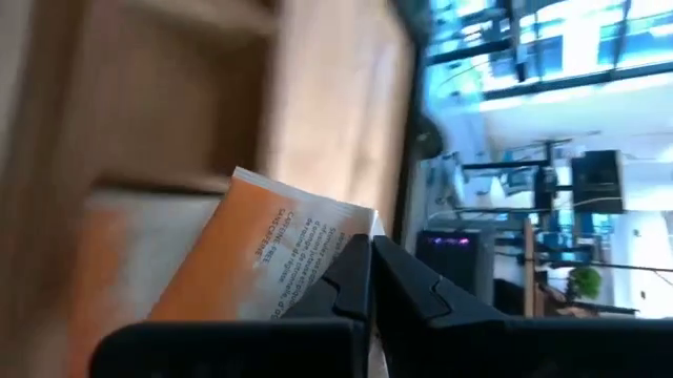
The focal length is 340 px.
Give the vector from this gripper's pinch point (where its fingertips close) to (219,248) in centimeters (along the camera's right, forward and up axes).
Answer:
(-5.2, 0.5, -0.1)

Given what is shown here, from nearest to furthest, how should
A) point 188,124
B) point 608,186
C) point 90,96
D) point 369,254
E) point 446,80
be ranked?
point 369,254
point 90,96
point 188,124
point 608,186
point 446,80

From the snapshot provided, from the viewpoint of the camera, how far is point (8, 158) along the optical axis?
0.114 metres

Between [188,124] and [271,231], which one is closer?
[271,231]

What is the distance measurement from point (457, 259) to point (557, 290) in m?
0.864

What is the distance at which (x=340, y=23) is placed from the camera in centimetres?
29.9

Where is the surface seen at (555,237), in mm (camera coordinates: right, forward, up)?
(1798, 2863, -401)

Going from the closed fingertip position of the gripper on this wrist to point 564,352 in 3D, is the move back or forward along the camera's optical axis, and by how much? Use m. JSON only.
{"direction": "back", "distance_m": 0.073}

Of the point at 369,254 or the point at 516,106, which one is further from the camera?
the point at 516,106

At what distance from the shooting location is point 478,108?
4.457 meters

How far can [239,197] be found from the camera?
12.1cm

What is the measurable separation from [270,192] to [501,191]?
12.611 ft

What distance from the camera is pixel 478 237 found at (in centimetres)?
252.4

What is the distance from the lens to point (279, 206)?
118 millimetres

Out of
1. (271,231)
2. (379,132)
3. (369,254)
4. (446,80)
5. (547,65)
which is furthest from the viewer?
(547,65)

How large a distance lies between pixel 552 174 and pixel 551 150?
223mm

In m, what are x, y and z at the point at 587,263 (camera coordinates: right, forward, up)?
(1.944, 2.690, -0.578)

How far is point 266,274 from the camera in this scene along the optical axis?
0.354ft

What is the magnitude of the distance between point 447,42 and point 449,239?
1932mm

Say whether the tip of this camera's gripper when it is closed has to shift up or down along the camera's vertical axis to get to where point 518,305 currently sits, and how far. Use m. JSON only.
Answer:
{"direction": "down", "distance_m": 0.918}

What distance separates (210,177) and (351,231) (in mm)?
99

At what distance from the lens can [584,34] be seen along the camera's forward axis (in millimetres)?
3633

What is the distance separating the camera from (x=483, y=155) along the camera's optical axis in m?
4.288

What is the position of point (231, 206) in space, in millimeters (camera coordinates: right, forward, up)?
(-39, 120, -6)

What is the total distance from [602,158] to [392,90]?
306.9 cm

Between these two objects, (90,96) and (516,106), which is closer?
(90,96)

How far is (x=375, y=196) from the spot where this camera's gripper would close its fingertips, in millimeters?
247
